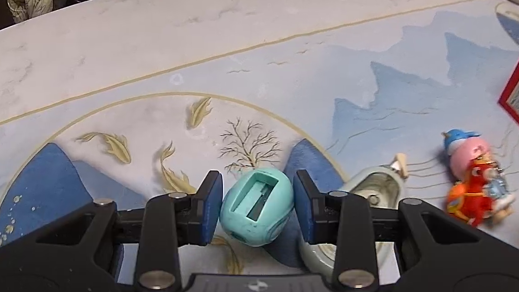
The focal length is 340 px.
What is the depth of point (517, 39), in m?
0.366
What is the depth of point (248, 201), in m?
0.140
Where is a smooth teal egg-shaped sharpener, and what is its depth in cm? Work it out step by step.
Position in the image: (256, 208)
Endpoints: (229, 190), (286, 220)
Span in the image = √((286 - 229)² + (220 - 190)²) = 64 px
Real span ≈ 2.7 cm
Distance from the camera = focal length · real span / span in the image = 340 · 2.7 / 64 = 14.3 cm
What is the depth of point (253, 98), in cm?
26.7
